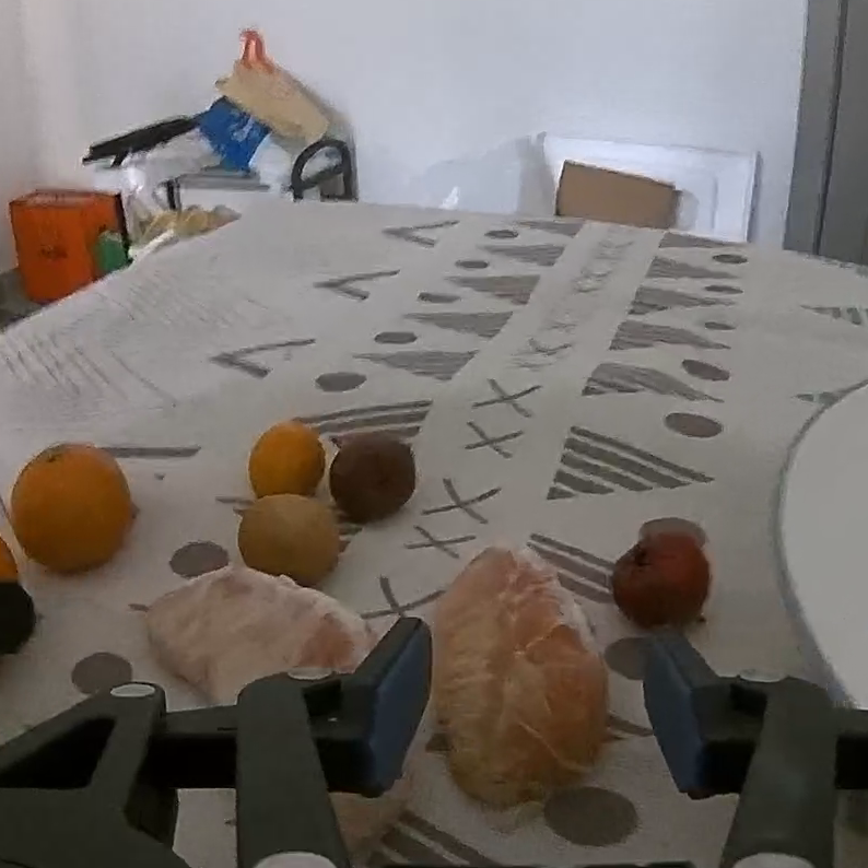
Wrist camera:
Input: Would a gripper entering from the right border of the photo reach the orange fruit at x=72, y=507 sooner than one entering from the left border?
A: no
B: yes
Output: A
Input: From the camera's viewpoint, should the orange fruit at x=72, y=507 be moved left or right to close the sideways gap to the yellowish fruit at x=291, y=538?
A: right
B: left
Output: A
